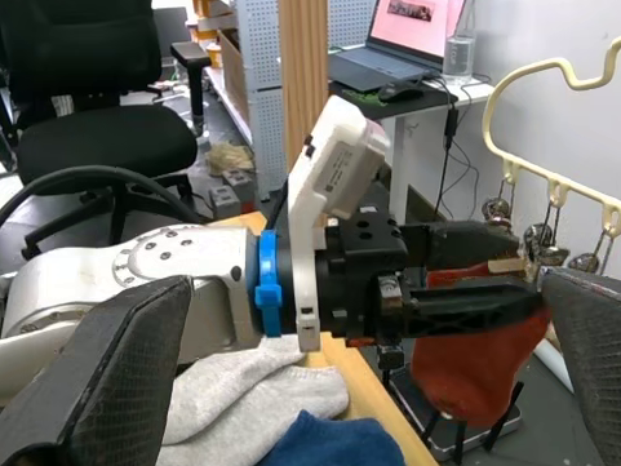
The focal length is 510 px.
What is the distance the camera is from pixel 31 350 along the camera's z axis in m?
0.206

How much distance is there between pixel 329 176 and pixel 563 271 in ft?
0.374

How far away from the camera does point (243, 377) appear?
46.6 cm

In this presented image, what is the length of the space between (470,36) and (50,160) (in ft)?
3.641

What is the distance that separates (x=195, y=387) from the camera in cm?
45.7

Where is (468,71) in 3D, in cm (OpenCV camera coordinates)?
(39.6, -40.6, 125.1)

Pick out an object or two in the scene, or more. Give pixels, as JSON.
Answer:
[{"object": "red sock", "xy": [471, 358]}]

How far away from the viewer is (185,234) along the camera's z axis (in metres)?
0.238

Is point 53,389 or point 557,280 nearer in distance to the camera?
point 53,389

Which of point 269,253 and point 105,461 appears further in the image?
point 269,253

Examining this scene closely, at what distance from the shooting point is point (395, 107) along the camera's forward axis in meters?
1.092

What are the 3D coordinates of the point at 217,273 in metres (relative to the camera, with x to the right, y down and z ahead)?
(-0.039, 0.017, 0.215)

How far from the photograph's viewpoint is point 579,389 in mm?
92

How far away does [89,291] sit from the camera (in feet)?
0.688

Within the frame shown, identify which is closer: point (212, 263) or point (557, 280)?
point (557, 280)

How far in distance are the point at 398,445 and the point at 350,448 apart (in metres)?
0.040

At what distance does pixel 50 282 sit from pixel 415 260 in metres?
0.170

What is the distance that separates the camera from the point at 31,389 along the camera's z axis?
67 millimetres
